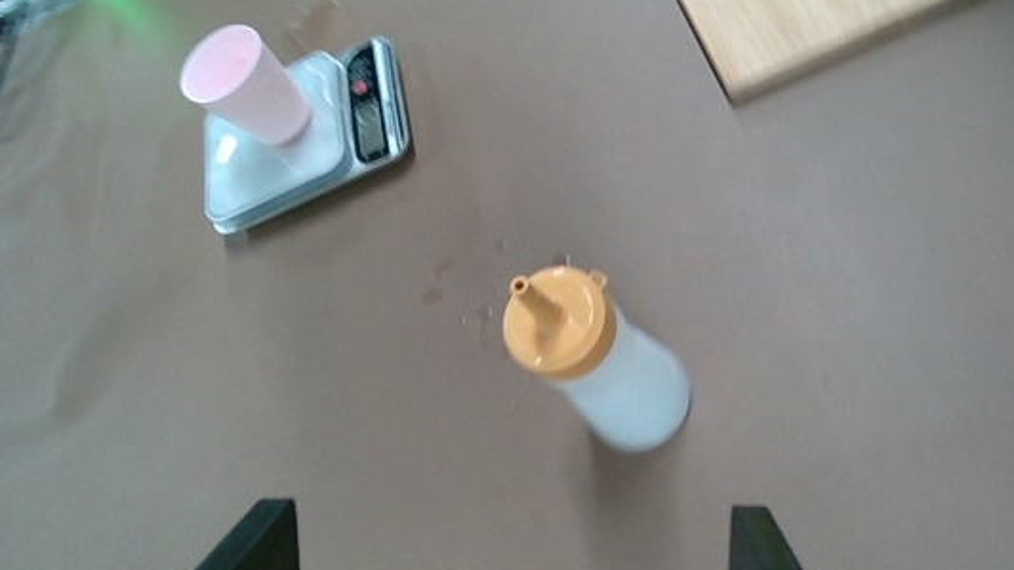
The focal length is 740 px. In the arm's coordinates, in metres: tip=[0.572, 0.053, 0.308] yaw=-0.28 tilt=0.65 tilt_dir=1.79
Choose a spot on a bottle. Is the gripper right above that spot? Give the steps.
Bottle: at (570, 334)
Spot straight below the gripper: (732, 566)
Gap right in the picture ≈ -0.042 m
Gap up in the picture ≈ 0.097 m
Picture right, in the arm's axes = (cos(yaw), sin(yaw)) = (cos(-0.28), sin(-0.28)) = (0.961, -0.276)
Picture up, in the arm's axes = (-sin(yaw), cos(yaw)) = (0.276, 0.961)
Move = gap right × picture right + gap up × picture up = -0.042 × (0.961, -0.276) + 0.097 × (0.276, 0.961) = (-0.014, 0.105) m
Target = tip + move = (0.572, 0.053) + (-0.014, 0.105) = (0.558, 0.158) m
Length of the move = √((-0.014)² + 0.105²) = 0.106 m
Lined up (within 0.02 m)? 0.106 ≥ 0.02, so no
